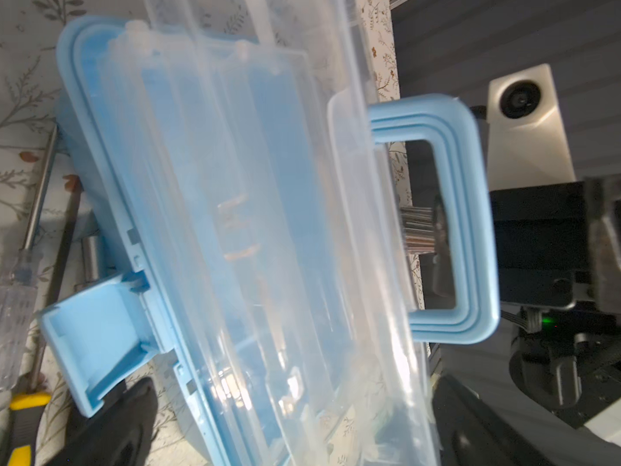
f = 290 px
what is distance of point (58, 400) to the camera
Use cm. ~16.5 cm.
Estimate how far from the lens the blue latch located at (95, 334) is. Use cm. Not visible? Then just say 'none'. ~14.2 cm.
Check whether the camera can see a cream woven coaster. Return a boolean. False
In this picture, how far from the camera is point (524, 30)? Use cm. ~51.7 cm.
